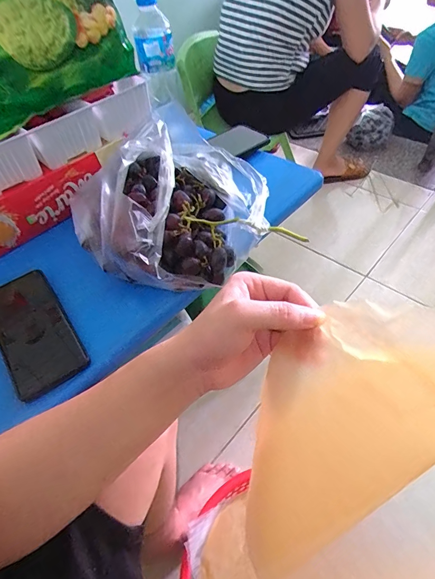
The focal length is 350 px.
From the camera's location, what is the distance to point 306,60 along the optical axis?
3.497ft

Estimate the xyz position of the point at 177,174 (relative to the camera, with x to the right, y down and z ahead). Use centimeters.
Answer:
(-6.1, -17.3, 52.2)

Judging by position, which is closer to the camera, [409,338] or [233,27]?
[409,338]

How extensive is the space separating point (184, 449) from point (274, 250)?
69.6cm

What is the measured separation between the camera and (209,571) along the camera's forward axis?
0.561 meters

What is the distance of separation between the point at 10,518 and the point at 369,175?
1.592 metres

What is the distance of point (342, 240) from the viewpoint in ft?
4.080

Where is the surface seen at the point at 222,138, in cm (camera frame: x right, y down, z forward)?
(0.9, -27.9, 64.0)

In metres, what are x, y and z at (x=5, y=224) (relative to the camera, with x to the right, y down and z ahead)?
(-0.290, -0.089, 0.474)

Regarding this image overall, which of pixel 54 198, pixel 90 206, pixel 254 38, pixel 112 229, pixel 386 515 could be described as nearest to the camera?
pixel 386 515

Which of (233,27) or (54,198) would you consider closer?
(54,198)

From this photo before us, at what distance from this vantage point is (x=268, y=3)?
970 millimetres

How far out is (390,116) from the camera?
4.952 feet

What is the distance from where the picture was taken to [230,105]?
1156 mm

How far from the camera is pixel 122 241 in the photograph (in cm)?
38.4

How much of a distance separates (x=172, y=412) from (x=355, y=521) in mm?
148

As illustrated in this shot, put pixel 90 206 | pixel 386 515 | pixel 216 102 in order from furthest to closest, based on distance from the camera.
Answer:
pixel 216 102
pixel 90 206
pixel 386 515

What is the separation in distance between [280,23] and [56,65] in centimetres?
80.8

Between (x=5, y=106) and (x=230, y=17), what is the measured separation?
2.752ft

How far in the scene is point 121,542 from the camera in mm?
334

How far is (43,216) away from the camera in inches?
20.23

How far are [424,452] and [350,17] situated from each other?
1.202 meters

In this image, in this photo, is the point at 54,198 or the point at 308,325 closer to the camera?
the point at 308,325
